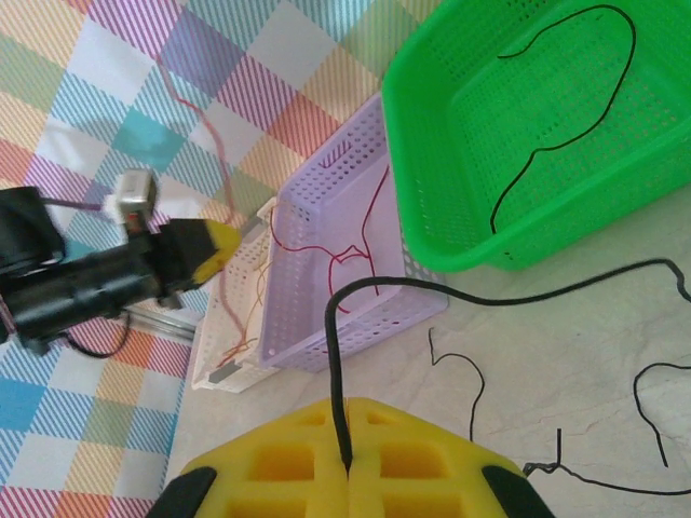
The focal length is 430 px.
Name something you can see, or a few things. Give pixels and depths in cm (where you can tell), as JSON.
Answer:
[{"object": "black wire", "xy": [487, 301]}, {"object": "small knot", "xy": [540, 466], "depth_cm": 31.9}]

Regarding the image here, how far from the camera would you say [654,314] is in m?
0.301

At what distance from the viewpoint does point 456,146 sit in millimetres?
533

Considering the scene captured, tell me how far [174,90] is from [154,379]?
66.8 centimetres

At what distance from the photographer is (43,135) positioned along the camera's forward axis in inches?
25.42

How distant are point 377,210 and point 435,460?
56.1 centimetres

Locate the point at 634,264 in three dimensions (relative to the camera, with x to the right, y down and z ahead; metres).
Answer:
(0.226, 0.003, 0.323)

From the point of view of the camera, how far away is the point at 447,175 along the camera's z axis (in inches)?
19.06

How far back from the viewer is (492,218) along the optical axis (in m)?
0.444

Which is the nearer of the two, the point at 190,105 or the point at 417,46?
the point at 417,46

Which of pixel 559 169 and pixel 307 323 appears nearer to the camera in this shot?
pixel 559 169

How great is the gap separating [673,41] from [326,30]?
37.7 centimetres

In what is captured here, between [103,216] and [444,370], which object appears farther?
[103,216]

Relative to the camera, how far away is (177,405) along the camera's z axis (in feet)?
3.212

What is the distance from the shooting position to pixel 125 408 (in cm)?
89.9

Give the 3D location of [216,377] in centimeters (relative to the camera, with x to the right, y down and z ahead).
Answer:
(-18.6, 17.5, 63.5)

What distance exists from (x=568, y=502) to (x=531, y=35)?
1.636 ft

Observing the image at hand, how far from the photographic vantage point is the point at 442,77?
56.7 centimetres
